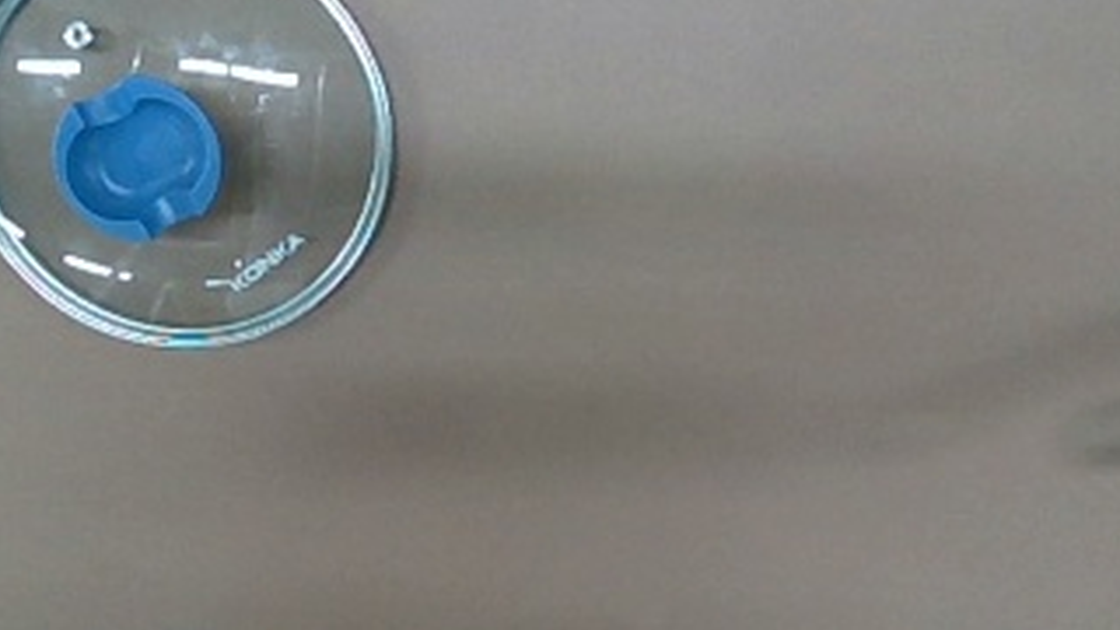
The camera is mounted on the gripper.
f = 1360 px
The blue knob has a width of 5.8 cm.
In this image, the depth of the blue knob is roughly 49.4 cm.
